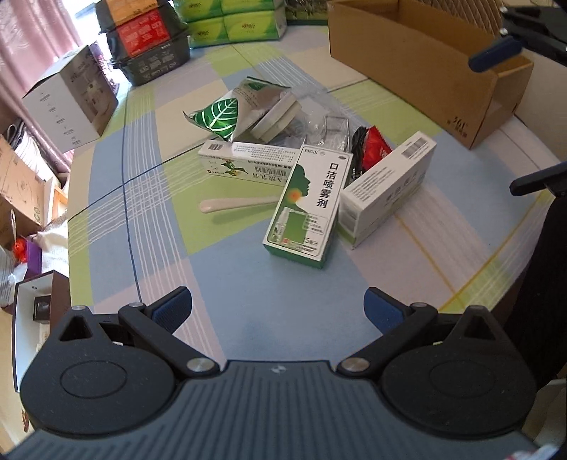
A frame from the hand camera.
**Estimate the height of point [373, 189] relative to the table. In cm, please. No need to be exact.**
7

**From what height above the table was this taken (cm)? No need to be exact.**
24

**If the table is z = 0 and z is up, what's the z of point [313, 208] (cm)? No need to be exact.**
4

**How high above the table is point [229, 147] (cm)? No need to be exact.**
3

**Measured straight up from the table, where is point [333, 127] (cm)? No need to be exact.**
2

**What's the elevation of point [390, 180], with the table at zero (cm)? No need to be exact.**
7

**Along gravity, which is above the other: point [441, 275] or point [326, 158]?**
point [326, 158]

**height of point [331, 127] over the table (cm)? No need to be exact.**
2

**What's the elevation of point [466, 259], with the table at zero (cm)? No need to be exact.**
0

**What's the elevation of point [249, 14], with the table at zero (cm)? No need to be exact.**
8

